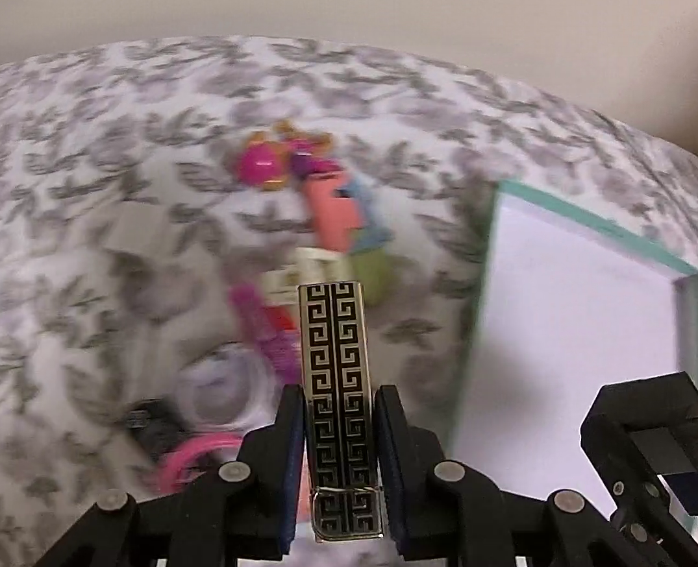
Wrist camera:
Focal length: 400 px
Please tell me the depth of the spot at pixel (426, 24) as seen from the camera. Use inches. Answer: 15.2 inches
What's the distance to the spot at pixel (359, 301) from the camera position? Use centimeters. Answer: 12.3 centimeters
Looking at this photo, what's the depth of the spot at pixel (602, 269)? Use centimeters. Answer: 29.5 centimeters
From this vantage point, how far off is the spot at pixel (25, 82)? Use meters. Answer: 0.390 meters
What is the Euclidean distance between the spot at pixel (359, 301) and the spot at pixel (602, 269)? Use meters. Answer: 0.277 meters
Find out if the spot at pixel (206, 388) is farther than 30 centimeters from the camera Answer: no
